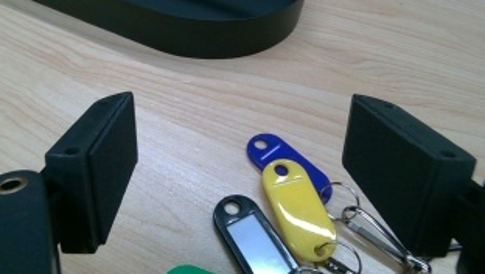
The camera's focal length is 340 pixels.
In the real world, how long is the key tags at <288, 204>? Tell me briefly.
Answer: Roughly 4.8 cm.
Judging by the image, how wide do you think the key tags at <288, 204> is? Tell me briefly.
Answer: Probably around 2.1 cm.
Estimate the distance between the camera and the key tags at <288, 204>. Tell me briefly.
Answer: Estimated at 14.6 cm.
